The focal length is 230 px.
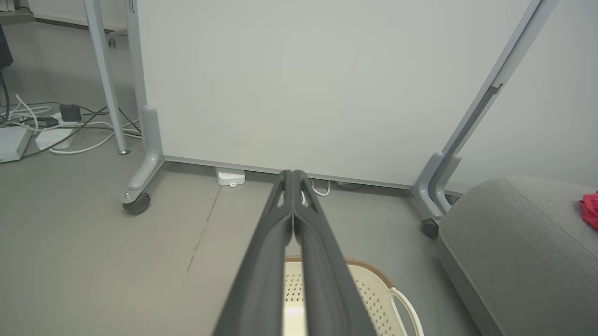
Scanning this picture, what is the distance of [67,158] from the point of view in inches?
28.74

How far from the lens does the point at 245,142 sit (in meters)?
0.721

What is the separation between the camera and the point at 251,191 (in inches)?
31.09

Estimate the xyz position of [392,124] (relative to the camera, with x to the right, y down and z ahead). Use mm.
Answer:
(297, -117, 724)

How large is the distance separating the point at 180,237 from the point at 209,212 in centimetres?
10.7

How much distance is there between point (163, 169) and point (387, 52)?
794mm

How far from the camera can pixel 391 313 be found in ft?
1.349

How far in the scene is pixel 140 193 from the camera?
1.986ft

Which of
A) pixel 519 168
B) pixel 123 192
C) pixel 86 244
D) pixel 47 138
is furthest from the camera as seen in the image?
pixel 519 168

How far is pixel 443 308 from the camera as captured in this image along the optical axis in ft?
1.885

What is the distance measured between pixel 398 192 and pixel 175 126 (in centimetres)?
86.9

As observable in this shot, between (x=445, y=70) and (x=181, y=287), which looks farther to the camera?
(x=445, y=70)

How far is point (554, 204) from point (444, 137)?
375mm

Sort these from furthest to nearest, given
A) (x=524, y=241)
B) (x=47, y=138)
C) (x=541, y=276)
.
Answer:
(x=47, y=138) → (x=524, y=241) → (x=541, y=276)

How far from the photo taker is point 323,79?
62.8cm

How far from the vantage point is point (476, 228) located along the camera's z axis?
20.68 inches

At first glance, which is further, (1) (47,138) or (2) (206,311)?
(1) (47,138)

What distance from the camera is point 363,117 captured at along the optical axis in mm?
703

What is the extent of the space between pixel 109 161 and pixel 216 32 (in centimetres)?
59.0

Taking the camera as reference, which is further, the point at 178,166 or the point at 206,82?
the point at 178,166

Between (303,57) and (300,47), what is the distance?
26mm

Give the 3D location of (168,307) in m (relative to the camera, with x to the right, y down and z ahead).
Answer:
(-0.266, 0.301, 0.456)

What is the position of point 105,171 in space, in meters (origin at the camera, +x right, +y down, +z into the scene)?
(-0.626, 0.034, 0.721)
